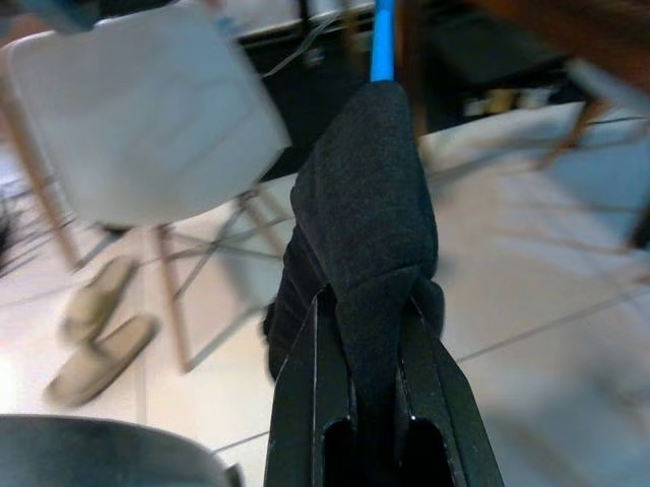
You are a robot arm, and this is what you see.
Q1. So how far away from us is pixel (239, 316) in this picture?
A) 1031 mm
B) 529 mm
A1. A

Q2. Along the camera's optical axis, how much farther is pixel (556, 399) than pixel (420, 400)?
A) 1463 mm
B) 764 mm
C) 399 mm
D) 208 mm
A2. B

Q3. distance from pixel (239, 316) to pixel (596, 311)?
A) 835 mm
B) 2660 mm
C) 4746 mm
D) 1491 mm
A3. A

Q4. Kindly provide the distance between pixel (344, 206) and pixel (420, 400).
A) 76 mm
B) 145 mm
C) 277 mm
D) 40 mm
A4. D

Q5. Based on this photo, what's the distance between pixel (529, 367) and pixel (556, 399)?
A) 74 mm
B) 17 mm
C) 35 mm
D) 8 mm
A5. A

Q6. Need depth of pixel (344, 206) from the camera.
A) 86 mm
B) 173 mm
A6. A

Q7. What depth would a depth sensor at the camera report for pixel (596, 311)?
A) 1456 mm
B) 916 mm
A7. B

